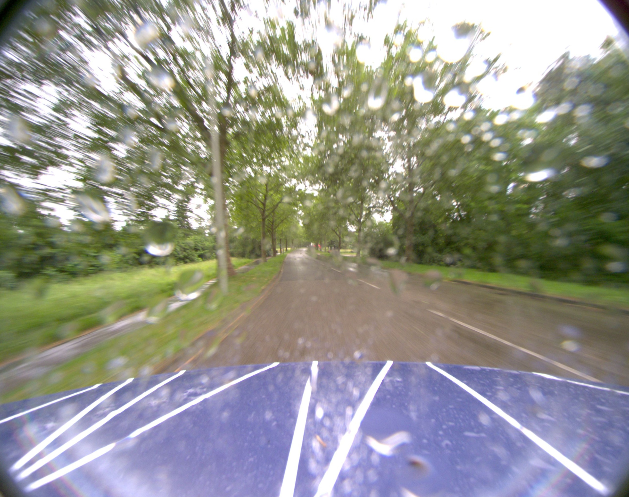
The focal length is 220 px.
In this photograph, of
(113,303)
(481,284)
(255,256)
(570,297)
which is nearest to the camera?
(570,297)

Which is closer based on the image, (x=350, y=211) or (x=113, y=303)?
(x=113, y=303)

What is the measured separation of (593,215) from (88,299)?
81.7 feet

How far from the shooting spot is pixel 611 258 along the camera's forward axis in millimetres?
9883

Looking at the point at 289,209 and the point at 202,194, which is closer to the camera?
the point at 202,194

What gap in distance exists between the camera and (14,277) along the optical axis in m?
16.3

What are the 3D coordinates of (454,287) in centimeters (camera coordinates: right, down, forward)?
(599, 159, 950)

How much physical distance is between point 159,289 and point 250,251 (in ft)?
172

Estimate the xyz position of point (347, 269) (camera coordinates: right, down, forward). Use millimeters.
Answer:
(2247, 1299, 15488)

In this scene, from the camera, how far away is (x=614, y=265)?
382 inches

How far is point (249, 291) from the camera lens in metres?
7.44

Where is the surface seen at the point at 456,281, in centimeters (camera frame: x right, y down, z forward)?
(600, 128, 939)

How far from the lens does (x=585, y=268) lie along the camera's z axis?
11.4 metres

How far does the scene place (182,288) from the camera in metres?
17.5

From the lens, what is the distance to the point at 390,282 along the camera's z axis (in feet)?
32.2

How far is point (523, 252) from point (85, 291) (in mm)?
29150

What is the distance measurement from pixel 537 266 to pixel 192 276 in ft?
91.8

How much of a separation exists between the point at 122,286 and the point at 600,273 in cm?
2719

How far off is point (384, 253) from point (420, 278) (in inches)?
1111

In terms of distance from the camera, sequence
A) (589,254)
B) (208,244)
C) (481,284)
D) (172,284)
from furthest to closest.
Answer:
(208,244)
(172,284)
(589,254)
(481,284)

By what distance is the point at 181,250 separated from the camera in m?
38.3

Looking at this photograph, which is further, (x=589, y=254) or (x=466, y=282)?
(x=589, y=254)

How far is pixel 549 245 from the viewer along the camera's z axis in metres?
10.9
